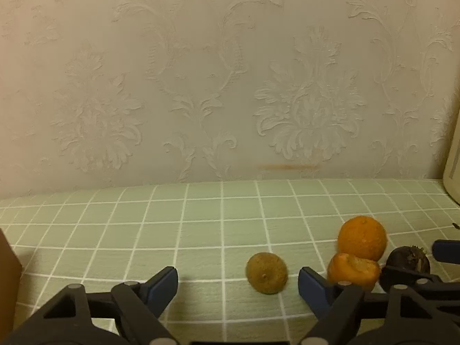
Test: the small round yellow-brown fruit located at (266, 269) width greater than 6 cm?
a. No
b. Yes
a
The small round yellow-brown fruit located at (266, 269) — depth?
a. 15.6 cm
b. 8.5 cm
a
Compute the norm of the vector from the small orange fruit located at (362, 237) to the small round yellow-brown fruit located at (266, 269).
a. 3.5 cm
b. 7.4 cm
b
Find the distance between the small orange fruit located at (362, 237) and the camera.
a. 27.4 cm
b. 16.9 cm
b
